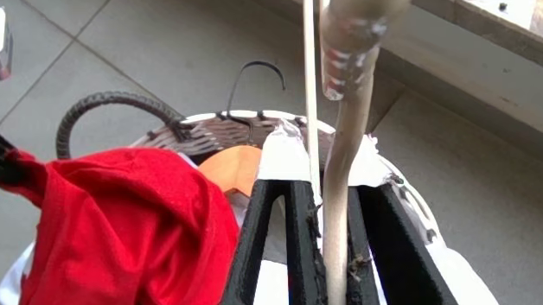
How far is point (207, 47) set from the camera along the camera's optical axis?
38.45 inches

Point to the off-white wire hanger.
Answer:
[339,200]

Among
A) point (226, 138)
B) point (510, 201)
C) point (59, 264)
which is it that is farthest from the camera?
point (510, 201)

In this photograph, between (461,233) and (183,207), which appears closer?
(183,207)

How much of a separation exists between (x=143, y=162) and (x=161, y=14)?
0.679m

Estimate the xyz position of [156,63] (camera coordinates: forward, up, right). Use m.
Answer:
(0.995, 0.157, -0.203)

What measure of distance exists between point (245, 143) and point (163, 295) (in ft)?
0.585

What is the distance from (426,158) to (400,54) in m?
0.152

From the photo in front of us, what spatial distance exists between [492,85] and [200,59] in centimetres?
50.0

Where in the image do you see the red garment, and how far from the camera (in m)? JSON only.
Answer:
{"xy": [120, 269], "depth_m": 0.390}

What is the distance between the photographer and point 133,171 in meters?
0.408

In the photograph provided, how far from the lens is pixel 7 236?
94.7 cm

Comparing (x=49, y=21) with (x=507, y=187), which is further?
(x=49, y=21)

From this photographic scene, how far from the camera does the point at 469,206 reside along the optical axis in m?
0.757

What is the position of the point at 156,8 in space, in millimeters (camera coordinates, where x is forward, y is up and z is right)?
(1044, 267, -214)

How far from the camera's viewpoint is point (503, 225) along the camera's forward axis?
2.410 feet

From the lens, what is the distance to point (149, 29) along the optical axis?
40.53 inches

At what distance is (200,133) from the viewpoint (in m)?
0.542

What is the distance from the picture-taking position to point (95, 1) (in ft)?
3.599

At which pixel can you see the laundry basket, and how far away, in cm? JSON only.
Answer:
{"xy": [198, 132], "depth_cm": 54.2}
